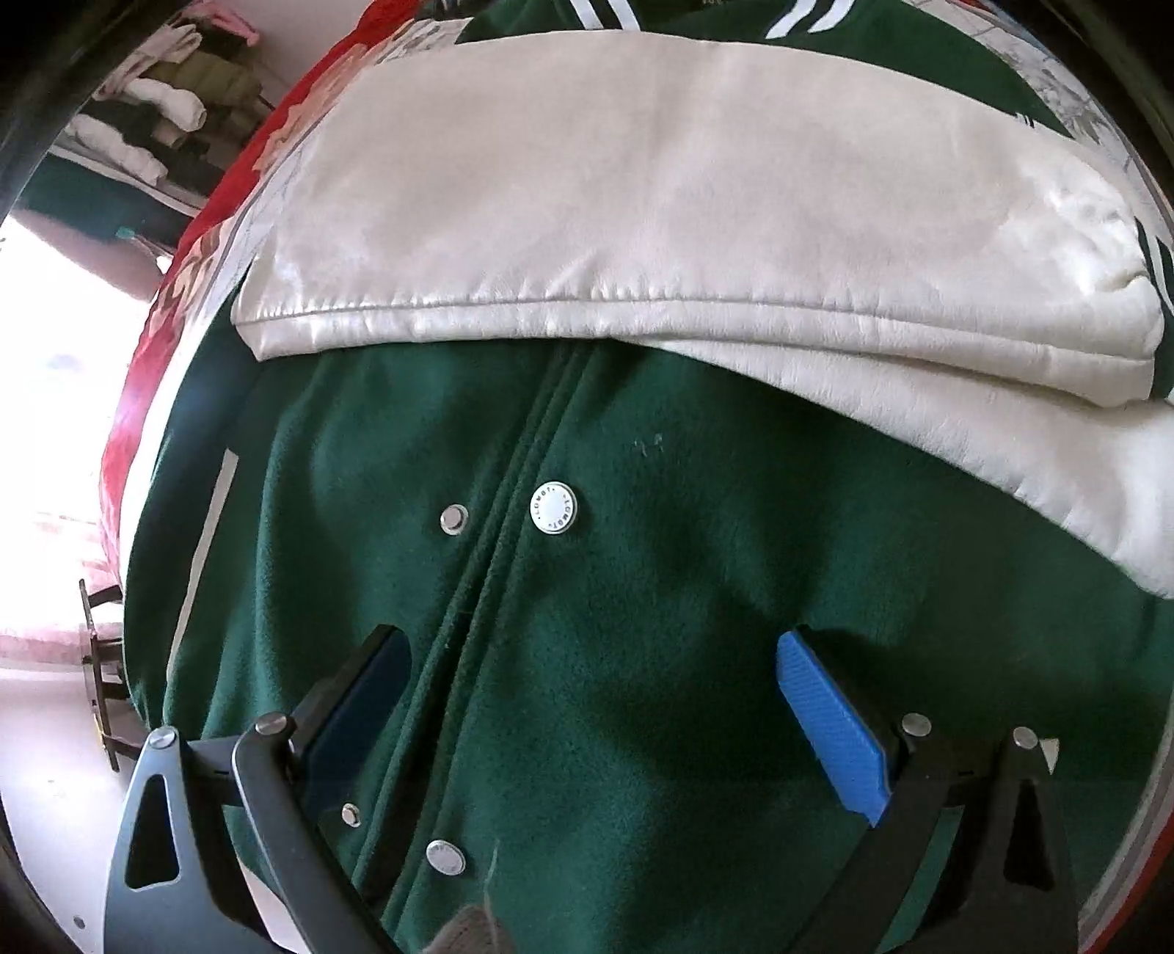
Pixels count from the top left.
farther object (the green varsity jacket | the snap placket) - the snap placket
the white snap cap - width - 1.3 centimeters
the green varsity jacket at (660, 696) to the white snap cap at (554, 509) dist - 5.5 centimeters
